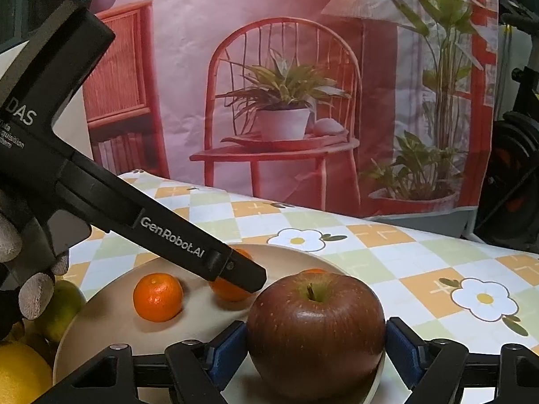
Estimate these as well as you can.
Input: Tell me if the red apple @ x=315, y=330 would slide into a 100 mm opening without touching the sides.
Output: Yes.
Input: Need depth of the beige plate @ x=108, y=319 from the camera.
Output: 197 mm.
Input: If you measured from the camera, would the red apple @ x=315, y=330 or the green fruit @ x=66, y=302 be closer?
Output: The red apple.
